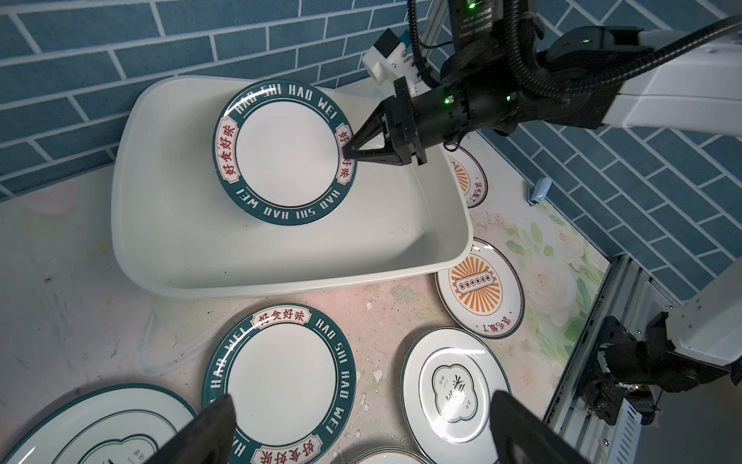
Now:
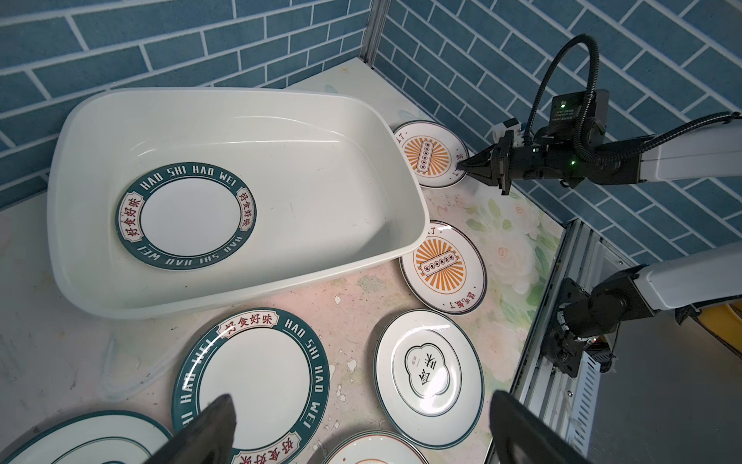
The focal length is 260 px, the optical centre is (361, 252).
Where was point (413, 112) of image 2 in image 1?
hidden
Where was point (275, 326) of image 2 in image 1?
[306, 324]
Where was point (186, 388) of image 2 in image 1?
[217, 373]
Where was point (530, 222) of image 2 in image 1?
[574, 251]
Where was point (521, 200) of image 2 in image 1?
[565, 227]
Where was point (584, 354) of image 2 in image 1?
[625, 401]
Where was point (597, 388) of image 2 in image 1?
[637, 441]
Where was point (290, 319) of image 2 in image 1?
[322, 319]
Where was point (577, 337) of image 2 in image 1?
[619, 382]
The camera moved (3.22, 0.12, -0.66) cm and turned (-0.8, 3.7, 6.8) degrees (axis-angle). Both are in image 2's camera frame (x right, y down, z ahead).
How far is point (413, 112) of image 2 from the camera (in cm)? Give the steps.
In image 1: hidden, so can't triangulate
Depth by eye ≈ 69.7 cm
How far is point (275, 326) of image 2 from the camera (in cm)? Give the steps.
In image 1: (306, 324)
Lens distortion: small
Corrected for the turn = (306, 324) rotated by (0.8, -3.7, -6.8) degrees = (297, 328)
Disparity in x = 297 − 275 = 22 px
Pixels from centre = 297 − 361 = -64 px
Depth = (focal length × move right − pixels from centre × move ahead) ÷ disparity = (260 × 3.22 − (-64) × (-0.66)) ÷ 22 = (837.2 − 42.24) ÷ 22 = 794.96 ÷ 22 = 36.1 cm
